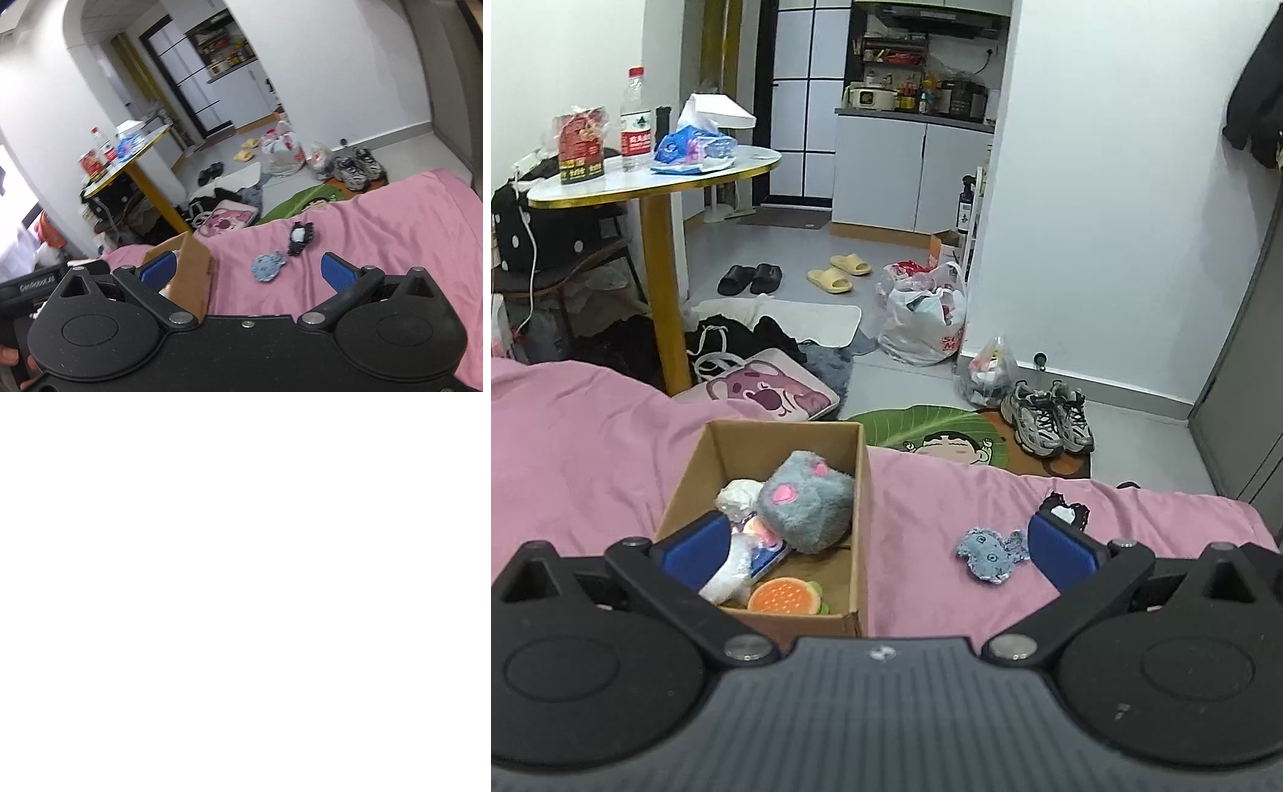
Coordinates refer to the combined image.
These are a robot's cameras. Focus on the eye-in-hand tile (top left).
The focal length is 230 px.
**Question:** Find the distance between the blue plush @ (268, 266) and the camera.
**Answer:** 394 millimetres

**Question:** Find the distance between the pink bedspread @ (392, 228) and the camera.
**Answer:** 312 millimetres

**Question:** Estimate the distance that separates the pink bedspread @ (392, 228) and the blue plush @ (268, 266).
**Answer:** 228 millimetres

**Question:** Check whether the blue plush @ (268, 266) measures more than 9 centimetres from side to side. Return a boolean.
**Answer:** false

